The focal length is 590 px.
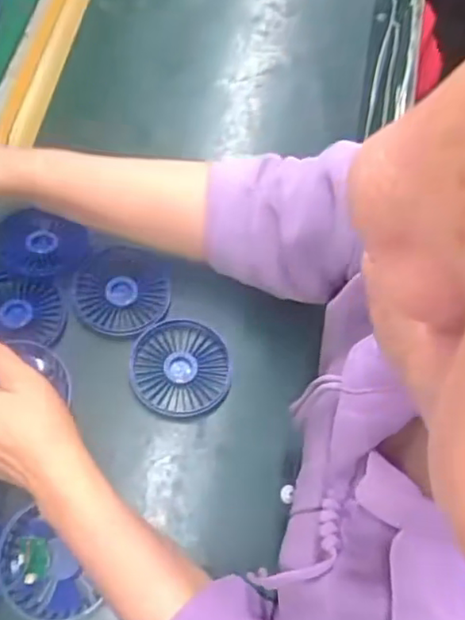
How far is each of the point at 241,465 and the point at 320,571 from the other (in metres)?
0.216

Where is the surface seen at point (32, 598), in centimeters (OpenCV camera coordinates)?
(-14.7, 21.3, 40.6)

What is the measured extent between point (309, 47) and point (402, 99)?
12.0cm

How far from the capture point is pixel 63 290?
52.4cm

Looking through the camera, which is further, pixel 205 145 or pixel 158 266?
pixel 205 145

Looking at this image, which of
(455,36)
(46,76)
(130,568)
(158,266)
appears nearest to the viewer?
(130,568)

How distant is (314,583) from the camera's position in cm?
29.0

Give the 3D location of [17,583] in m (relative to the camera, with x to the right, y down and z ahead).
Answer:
(-0.158, 0.201, 0.404)

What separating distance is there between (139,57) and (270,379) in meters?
0.375

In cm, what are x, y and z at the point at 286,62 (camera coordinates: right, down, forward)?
(5.6, -26.6, 67.9)

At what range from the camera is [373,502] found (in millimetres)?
226

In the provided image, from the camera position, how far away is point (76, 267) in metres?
0.543

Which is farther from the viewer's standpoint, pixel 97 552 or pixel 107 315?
pixel 107 315

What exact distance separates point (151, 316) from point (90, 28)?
1.125 feet

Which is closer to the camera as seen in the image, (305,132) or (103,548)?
(103,548)

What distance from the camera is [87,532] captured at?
362mm

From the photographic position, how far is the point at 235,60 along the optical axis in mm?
677

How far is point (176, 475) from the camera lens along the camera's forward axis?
1.539 feet

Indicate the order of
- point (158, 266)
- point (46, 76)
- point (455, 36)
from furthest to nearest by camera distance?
point (455, 36) → point (46, 76) → point (158, 266)

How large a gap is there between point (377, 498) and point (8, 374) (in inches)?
10.17

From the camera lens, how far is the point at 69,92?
0.618 m

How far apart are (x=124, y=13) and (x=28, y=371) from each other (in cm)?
45.9

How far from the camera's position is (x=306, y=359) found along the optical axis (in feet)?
1.901
